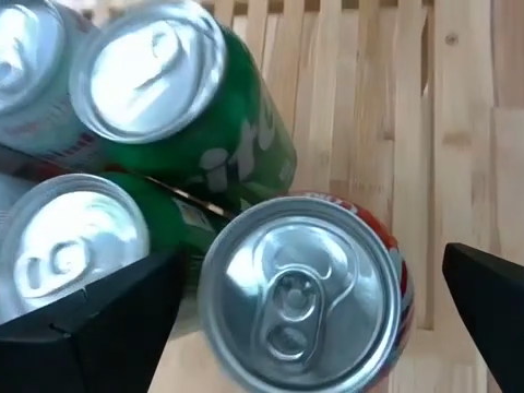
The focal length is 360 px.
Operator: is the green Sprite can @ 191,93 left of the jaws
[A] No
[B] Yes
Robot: [B] Yes
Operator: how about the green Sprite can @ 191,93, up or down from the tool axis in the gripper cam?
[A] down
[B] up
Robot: [B] up
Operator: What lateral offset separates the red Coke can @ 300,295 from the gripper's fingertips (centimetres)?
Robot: Left by 0.6 centimeters.
